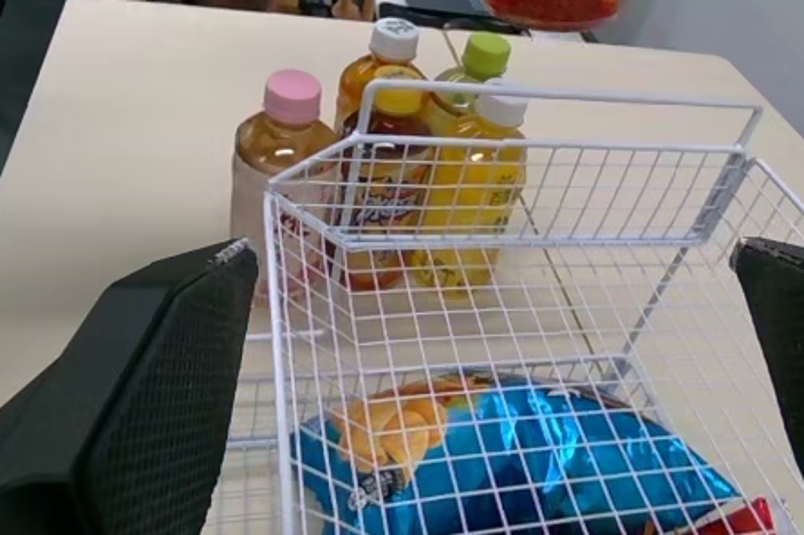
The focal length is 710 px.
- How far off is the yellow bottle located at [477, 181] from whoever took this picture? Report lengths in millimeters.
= 434
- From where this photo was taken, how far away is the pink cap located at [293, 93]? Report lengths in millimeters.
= 391
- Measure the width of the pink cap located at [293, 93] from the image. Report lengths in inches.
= 1.2
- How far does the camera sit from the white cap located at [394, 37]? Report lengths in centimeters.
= 46.5
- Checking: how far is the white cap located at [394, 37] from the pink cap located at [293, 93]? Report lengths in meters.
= 0.102
